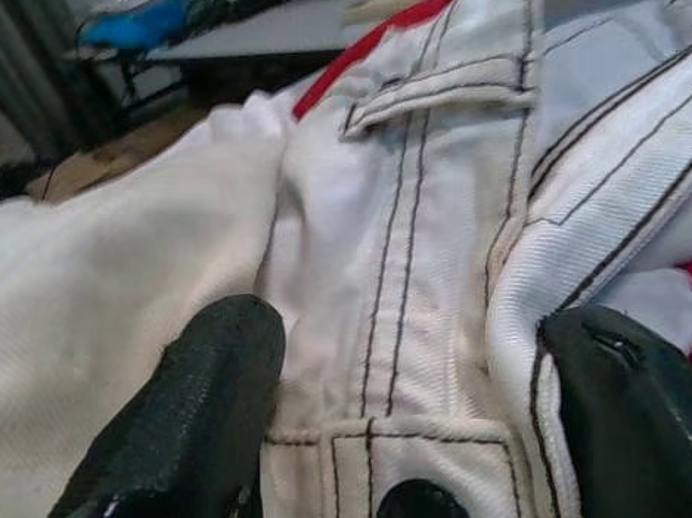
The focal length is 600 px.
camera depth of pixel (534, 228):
103 mm
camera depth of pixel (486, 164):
123 mm
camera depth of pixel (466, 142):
129 mm
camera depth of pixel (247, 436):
80 mm
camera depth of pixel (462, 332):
103 mm
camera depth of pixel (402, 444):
87 mm
